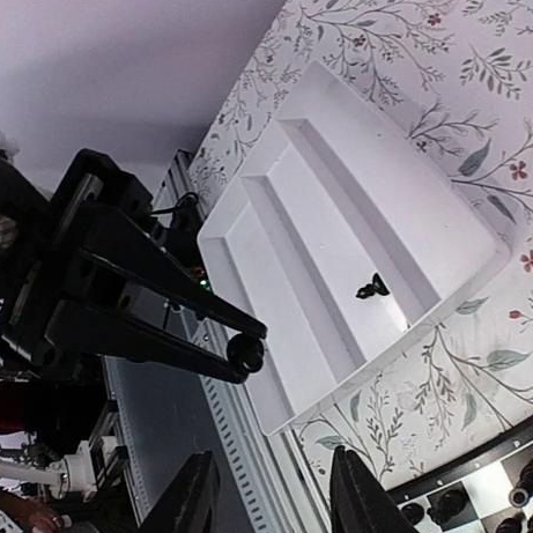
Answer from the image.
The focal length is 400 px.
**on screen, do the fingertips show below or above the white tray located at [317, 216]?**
below

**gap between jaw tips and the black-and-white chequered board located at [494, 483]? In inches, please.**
7.6

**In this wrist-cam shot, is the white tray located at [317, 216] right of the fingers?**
yes

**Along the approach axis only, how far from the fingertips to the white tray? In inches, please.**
11.8

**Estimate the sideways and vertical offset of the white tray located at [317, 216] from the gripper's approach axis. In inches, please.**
right: 1.9, then down: 1.1

